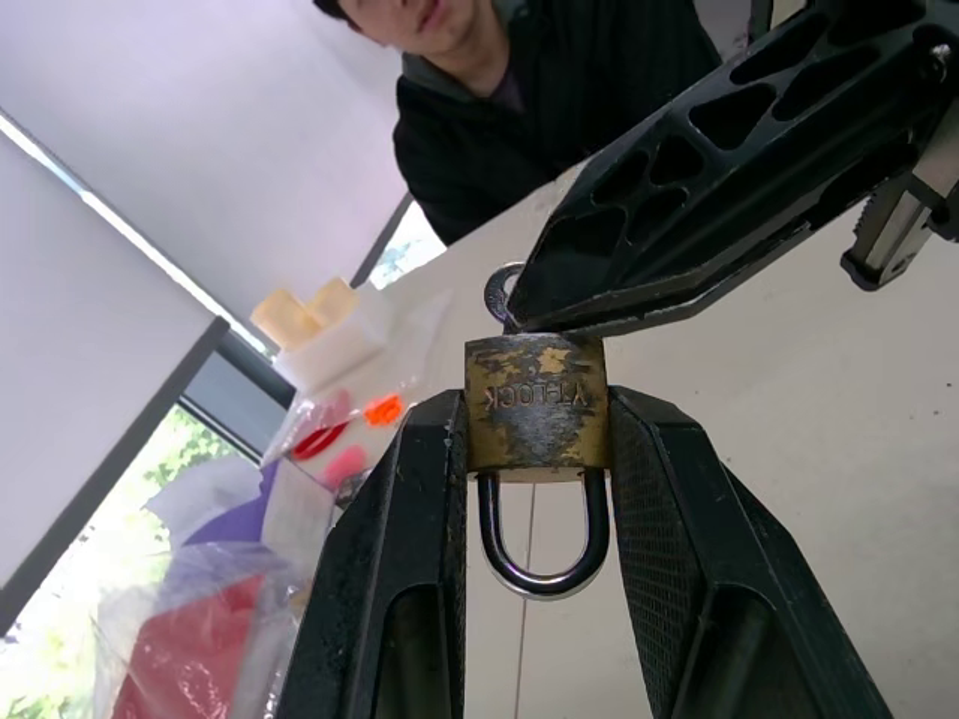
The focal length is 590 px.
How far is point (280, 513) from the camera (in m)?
0.394
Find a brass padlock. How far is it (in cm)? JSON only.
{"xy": [537, 403], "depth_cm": 9.3}
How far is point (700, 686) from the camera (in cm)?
6.4
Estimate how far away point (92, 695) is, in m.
0.345
